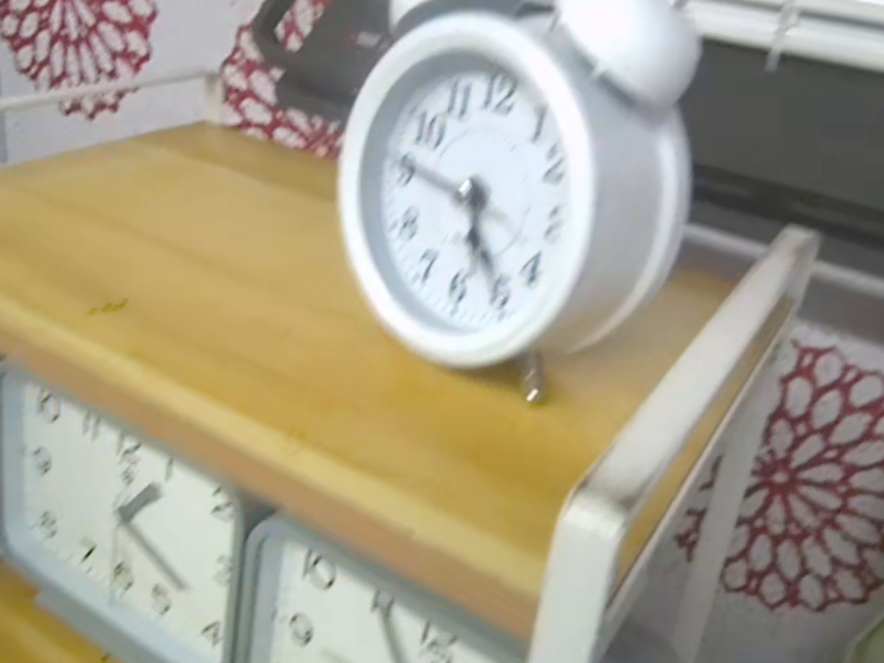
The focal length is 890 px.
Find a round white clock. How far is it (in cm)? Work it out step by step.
Pixel: (517, 141)
Opposite edges: (354, 103), (682, 125)
Apparent span = √((682 − 354)² + (125 − 103)²) = 329 px
True span ≈ 8.4 cm
Distance = focal length × true span / apparent span = 890 × 8.4 / 329 = 22.7 cm
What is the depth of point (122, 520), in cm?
37.7
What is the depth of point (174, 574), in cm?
36.7
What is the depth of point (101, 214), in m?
0.333
